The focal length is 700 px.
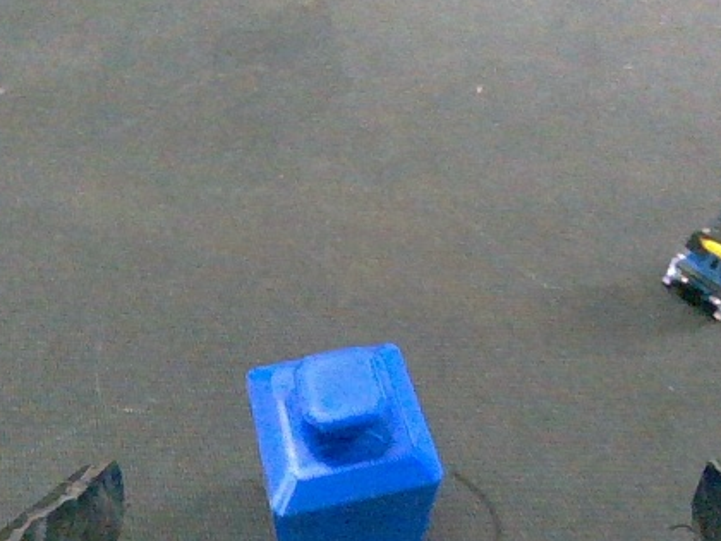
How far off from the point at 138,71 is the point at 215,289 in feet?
0.649

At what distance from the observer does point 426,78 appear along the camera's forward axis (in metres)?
0.448

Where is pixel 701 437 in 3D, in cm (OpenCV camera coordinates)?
(13.3, 6.5, 26.7)

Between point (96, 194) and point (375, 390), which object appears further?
point (96, 194)

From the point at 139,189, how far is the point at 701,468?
28.6 cm

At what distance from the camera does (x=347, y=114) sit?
1.363ft

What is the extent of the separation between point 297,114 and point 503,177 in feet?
0.411

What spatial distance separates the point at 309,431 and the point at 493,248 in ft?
0.608

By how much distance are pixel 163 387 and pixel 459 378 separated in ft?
0.391

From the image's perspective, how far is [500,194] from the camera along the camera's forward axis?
1.205ft

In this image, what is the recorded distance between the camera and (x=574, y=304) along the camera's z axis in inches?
12.32

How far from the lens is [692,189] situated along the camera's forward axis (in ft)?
1.237

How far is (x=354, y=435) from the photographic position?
17.4cm

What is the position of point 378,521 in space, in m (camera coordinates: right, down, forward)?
(0.005, 0.069, 0.186)

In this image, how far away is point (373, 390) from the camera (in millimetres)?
172

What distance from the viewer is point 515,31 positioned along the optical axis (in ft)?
1.629

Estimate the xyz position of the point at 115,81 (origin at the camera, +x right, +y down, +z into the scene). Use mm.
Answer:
(-149, -114, 431)

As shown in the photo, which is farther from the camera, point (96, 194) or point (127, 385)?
point (96, 194)

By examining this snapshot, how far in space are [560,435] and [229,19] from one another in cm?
36.8

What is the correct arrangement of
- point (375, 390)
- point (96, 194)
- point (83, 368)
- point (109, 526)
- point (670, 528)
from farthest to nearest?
1. point (96, 194)
2. point (83, 368)
3. point (670, 528)
4. point (375, 390)
5. point (109, 526)

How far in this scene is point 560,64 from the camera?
46.8 centimetres

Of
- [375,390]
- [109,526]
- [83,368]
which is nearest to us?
[109,526]
